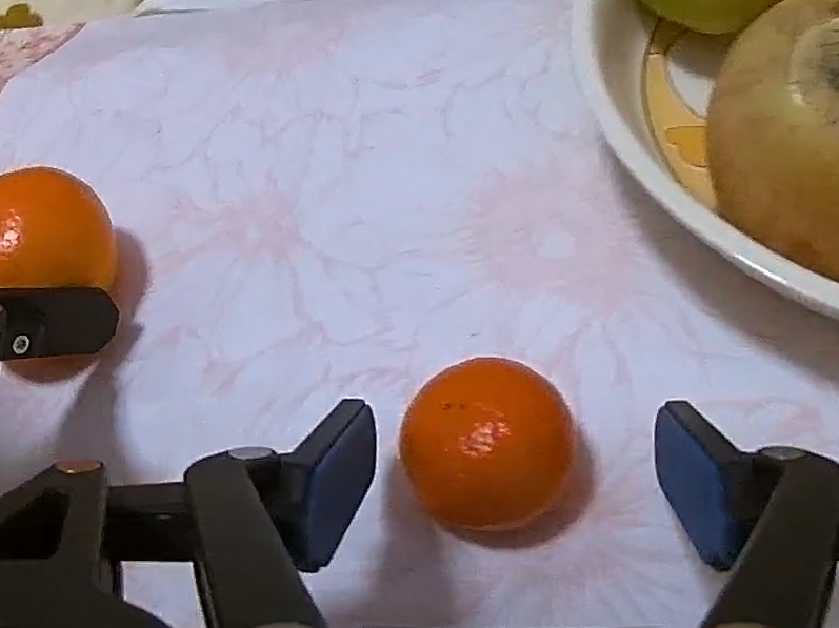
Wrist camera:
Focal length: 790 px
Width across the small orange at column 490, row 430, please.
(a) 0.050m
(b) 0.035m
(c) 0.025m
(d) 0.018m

(b)

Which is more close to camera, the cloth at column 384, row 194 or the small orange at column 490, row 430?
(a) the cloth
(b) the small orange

(b)

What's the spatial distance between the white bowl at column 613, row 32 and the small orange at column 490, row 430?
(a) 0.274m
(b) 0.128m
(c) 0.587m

(b)

